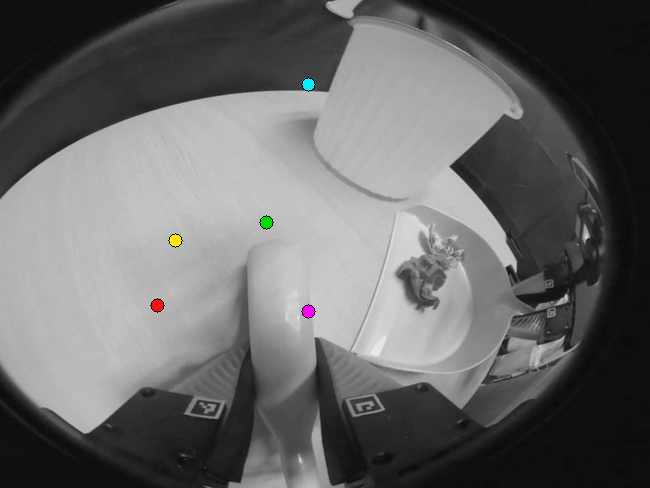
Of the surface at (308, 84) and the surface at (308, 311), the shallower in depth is the surface at (308, 311).
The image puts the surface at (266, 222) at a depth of 19.6 cm.
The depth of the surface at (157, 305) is 12.6 cm.
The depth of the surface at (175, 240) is 15.5 cm.
